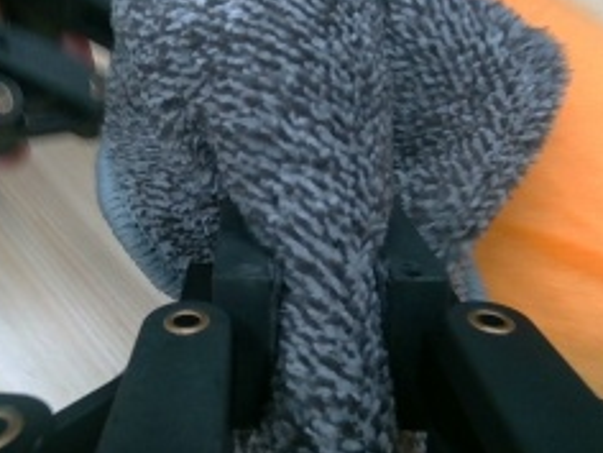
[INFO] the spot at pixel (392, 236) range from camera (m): 0.086
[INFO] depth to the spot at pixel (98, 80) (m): 0.127
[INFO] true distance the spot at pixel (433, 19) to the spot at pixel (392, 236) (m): 0.037
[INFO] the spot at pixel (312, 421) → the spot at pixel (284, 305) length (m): 0.015
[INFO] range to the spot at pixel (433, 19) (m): 0.091
